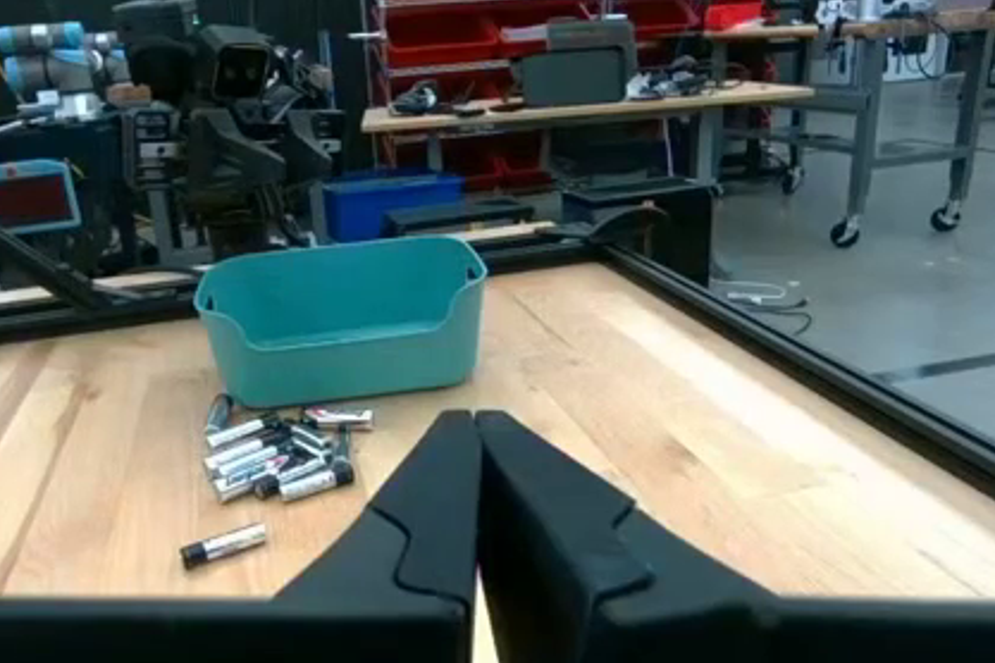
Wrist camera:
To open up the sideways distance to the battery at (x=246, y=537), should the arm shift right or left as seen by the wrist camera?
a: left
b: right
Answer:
b
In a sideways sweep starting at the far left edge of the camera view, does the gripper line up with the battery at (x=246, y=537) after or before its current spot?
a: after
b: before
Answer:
b
